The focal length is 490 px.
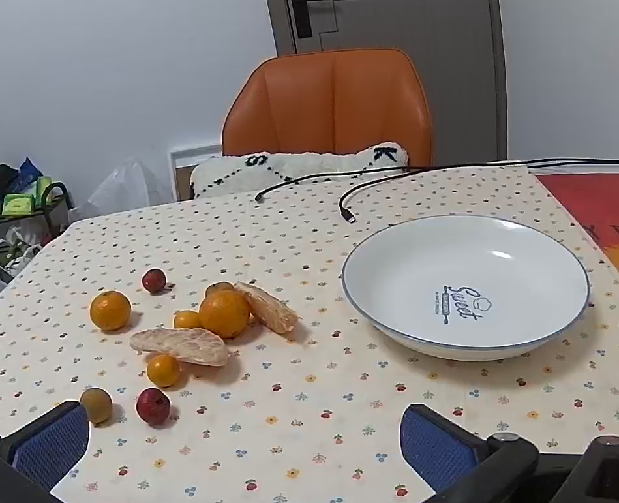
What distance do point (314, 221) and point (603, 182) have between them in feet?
1.441

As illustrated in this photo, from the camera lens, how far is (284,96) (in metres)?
1.084

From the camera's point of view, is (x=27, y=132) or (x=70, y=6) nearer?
(x=70, y=6)

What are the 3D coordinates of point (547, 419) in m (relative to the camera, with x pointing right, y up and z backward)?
(0.163, -0.107, -0.286)

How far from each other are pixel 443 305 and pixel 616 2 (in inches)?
42.63

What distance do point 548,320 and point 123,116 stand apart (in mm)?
1884

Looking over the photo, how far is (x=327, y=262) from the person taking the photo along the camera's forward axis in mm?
506

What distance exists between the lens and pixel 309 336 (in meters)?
0.399

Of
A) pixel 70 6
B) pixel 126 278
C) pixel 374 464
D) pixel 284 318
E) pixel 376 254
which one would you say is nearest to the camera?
pixel 374 464

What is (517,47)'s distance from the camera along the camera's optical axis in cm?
159.6

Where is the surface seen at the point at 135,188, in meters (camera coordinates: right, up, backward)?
(-0.647, 0.246, -1.748)

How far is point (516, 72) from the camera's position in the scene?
1667 mm

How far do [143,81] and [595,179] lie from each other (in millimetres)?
1690

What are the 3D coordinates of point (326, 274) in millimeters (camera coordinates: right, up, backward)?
(17, -23, -484)

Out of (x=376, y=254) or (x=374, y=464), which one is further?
(x=376, y=254)

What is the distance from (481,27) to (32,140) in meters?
1.949

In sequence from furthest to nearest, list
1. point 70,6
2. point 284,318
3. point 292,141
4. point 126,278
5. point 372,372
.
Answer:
point 70,6 > point 292,141 > point 126,278 > point 284,318 > point 372,372

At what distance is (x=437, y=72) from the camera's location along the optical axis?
180.1 cm

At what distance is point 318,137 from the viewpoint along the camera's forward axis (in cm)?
109.8

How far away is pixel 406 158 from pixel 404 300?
58.3cm

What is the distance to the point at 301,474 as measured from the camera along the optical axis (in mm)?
276

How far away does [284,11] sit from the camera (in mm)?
1688

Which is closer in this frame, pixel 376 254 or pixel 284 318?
pixel 284 318
